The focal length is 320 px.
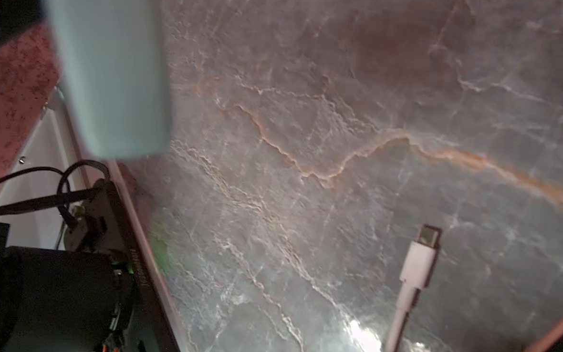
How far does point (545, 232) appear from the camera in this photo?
0.100 meters

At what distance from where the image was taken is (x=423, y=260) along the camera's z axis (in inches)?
4.75

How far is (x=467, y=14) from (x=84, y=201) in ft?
1.018

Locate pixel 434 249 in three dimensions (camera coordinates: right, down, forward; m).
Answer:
(0.062, 0.027, 0.120)

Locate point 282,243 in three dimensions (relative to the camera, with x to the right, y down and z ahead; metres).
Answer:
(0.002, 0.034, 0.173)

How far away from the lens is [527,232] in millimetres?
103

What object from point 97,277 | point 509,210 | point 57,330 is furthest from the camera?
point 97,277

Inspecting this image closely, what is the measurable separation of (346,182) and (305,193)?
0.025 meters

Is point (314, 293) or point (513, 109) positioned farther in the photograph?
point (314, 293)

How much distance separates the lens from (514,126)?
0.375ft

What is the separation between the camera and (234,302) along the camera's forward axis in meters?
0.183

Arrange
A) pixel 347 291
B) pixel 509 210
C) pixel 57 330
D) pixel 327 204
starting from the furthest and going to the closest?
1. pixel 57 330
2. pixel 327 204
3. pixel 347 291
4. pixel 509 210

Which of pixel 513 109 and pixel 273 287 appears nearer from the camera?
pixel 513 109

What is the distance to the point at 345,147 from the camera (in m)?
0.163

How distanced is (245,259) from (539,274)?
143 mm

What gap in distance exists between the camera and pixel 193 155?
244mm

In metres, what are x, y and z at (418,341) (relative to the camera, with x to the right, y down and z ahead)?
(0.055, 0.062, 0.116)

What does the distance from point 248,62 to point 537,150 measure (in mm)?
181

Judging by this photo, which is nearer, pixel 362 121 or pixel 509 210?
pixel 509 210

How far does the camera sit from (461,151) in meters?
0.124

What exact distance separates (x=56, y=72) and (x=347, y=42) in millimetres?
403

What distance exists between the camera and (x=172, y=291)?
220 mm

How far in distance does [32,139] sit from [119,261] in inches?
12.24
